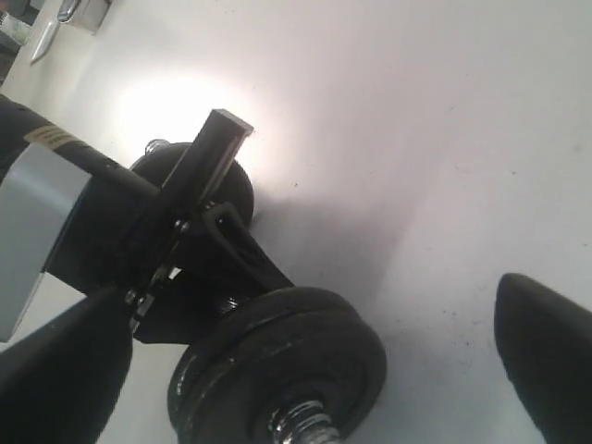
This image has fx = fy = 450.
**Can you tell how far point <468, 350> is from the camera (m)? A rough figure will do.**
0.20 metres

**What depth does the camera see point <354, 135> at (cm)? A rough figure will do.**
29 centimetres

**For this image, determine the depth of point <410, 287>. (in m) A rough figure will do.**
0.22 metres

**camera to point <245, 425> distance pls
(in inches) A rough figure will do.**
6 inches

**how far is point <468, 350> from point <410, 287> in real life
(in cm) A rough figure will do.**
4 centimetres

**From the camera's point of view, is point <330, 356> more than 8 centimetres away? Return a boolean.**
true

